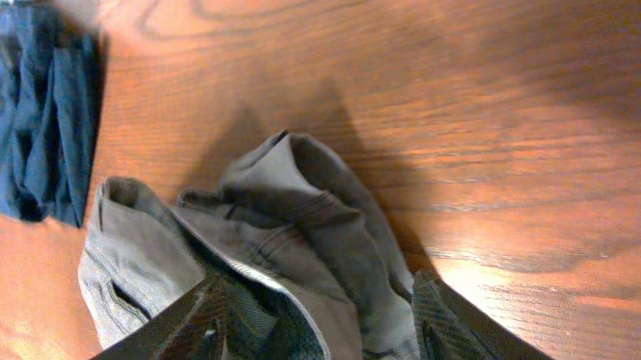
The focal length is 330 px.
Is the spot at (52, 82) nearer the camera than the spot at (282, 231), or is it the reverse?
The spot at (282, 231)
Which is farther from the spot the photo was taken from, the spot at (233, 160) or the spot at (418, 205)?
The spot at (233, 160)
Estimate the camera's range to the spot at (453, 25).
7.9 in
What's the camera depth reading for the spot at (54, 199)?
16.1 in
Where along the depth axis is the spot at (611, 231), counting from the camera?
6.5 in
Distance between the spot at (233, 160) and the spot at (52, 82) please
10.3 in
